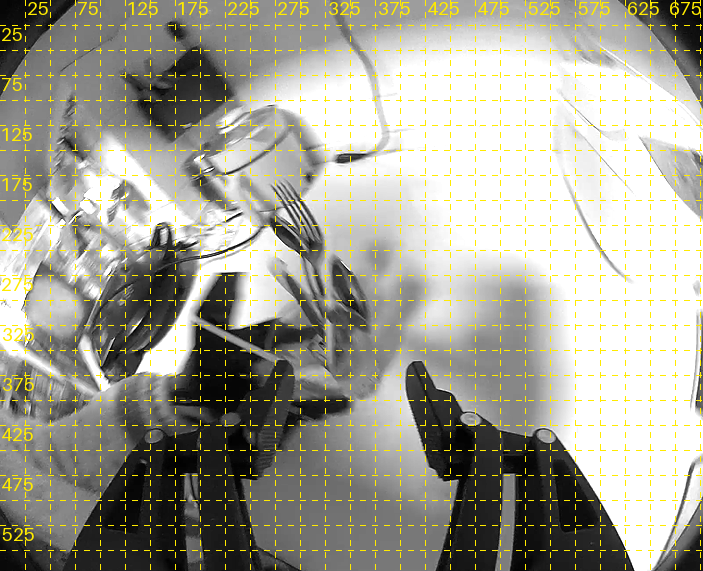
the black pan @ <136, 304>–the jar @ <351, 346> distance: 46.0 centimetres
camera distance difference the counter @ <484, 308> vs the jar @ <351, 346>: 8.5 centimetres
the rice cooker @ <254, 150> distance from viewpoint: 39.3 centimetres
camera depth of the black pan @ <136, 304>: 39.9 centimetres
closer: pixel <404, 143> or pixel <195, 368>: pixel <195, 368>
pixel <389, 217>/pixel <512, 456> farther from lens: pixel <389, 217>
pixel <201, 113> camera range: 40.2 centimetres
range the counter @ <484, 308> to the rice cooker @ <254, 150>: 42.1 centimetres
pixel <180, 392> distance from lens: 17.6 centimetres
